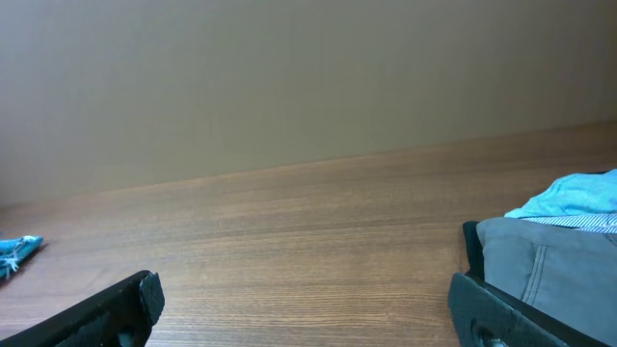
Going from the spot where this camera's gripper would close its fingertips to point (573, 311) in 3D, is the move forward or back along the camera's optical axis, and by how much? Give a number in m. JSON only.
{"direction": "forward", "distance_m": 0.138}

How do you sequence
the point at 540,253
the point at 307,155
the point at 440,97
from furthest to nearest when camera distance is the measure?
the point at 307,155 → the point at 440,97 → the point at 540,253

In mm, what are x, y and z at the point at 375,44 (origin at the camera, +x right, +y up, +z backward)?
(116, 211, -517)

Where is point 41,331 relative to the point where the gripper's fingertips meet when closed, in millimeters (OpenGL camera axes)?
(-49, 5, 37)

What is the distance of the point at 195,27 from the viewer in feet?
1.777

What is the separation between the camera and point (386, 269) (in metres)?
0.343

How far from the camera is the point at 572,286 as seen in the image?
251 millimetres

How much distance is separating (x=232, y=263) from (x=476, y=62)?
1.608 feet

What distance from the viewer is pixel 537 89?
515 millimetres

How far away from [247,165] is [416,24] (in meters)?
0.409

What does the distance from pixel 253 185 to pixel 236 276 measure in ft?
0.790

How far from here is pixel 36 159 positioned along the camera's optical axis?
734 mm

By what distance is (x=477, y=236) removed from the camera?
1.101ft

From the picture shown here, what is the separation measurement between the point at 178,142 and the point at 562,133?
71.7 centimetres

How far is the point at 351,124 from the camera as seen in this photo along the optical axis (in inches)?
23.20

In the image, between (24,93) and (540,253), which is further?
(24,93)

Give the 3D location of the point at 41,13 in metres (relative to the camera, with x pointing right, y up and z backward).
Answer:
(-0.482, 0.290, -0.567)

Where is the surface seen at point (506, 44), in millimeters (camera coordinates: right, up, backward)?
(318, 202, -490)

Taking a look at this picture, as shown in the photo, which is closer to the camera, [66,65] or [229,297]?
[229,297]

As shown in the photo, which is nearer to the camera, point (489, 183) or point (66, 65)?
point (489, 183)

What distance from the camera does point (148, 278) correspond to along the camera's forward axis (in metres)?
0.090

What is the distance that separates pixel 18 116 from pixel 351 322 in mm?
823

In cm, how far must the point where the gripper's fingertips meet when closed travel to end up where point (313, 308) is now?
24.4

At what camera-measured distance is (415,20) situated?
19.36 inches

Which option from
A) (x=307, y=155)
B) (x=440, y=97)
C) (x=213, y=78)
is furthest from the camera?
(x=307, y=155)

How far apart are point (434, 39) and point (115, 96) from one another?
1.995ft

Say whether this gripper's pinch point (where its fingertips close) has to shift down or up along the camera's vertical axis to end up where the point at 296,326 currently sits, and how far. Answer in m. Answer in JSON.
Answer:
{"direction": "down", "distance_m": 0.114}
